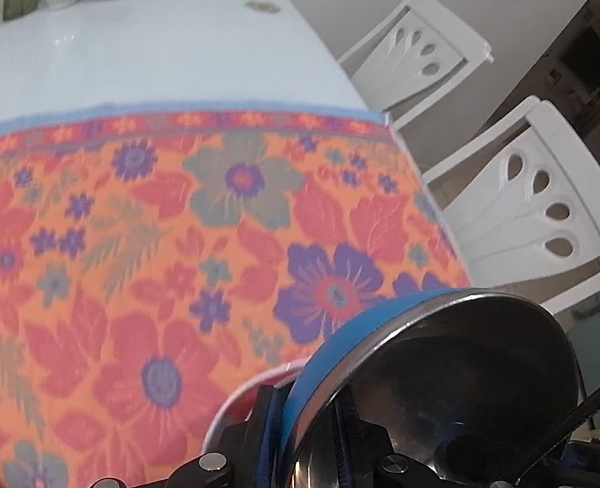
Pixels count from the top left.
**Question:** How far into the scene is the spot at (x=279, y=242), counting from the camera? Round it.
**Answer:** It's roughly 32 centimeters from the lens.

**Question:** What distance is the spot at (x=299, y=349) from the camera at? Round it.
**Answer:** Approximately 27 centimeters.

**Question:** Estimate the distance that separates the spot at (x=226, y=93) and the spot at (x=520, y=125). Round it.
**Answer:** Looks like 53 centimeters.

